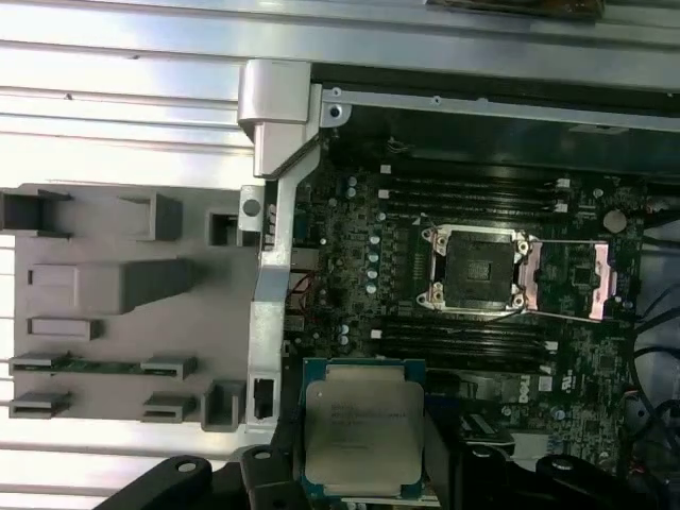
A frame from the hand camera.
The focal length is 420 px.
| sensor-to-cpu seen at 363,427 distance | 15 centimeters |
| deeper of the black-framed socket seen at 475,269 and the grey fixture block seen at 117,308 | the black-framed socket |
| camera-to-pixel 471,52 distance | 38 centimeters |
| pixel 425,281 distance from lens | 36 centimeters |
